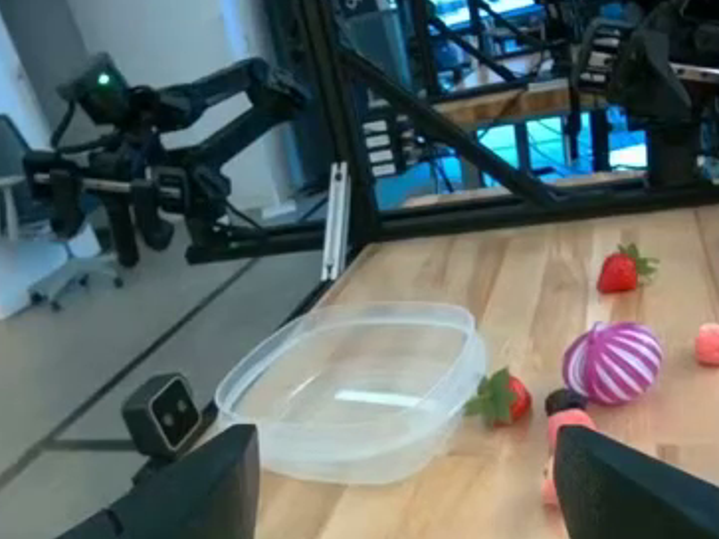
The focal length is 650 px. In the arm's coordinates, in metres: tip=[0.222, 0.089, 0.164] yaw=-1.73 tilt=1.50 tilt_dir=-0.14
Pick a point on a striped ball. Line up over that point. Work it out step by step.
Striped ball: pixel (615, 353)
Where the gripper would land: below the picture
Gap right in the picture ~ 0.110 m
Gap up in the picture ~ 0.260 m
Picture right, in the arm's axes = (cos(yaw), sin(yaw)) = (cos(-1.73), sin(-1.73)) = (-0.159, -0.987)
Picture up, in the arm's axes = (-sin(yaw), cos(yaw)) = (0.987, -0.159)
Move = gap right * picture right + gap up * picture up = 0.110 * (-0.159, -0.987) + 0.260 * (0.987, -0.159) = (0.239, -0.150) m
Target = tip + move = (0.222, 0.089) + (0.239, -0.150) = (0.461, -0.061) m
Length of the move = sqrt(0.239**2 + (-0.150)**2) = 0.282 m
Lined up to begin with (within 0.02 m)? 0.282 >= 0.02, so no
